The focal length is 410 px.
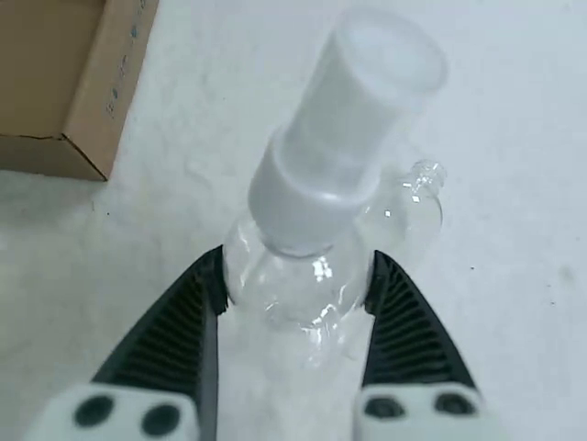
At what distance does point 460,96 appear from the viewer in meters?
0.28

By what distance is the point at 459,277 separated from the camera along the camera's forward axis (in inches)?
9.26

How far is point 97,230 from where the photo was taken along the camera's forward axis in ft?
0.75

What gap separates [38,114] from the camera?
245 mm

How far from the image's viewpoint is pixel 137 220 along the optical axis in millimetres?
232

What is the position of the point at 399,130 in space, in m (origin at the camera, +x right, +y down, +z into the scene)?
(0.062, -0.058, 0.265)

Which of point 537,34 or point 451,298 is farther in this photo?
point 537,34

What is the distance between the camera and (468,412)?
74mm

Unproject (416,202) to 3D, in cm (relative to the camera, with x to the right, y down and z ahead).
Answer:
(6.9, -1.1, 24.9)

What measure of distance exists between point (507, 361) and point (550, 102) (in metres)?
0.18

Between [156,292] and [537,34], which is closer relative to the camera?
[156,292]

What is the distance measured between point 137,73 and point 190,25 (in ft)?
0.17

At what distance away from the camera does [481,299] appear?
23.2 centimetres

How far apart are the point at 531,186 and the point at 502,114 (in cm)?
5.2

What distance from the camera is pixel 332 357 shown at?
0.22 m

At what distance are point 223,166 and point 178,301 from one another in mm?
149

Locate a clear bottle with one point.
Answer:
[303, 286]
